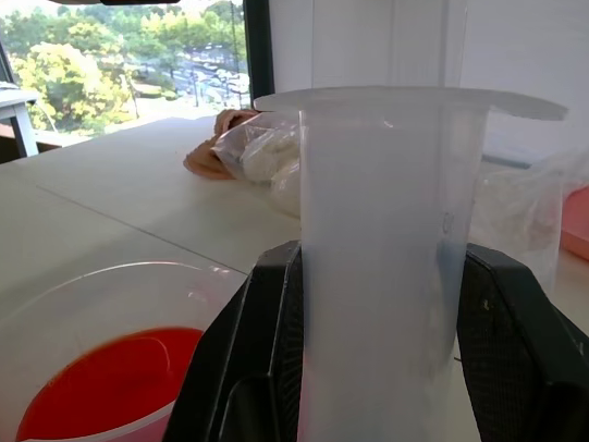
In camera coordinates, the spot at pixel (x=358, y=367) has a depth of 8.8 centimetres.
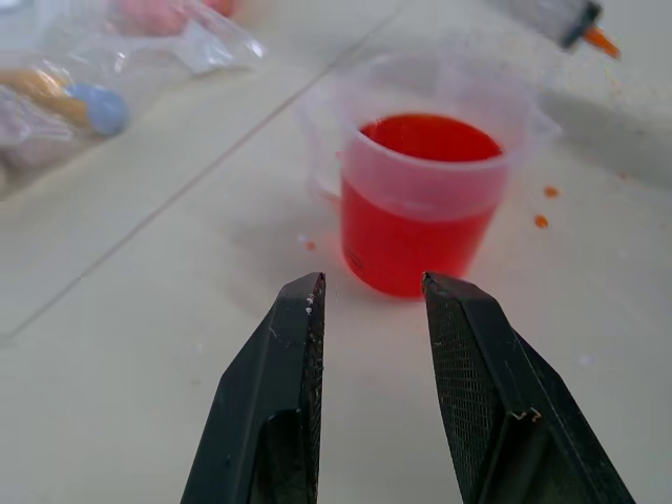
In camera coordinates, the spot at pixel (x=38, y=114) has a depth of 29.6 centimetres.
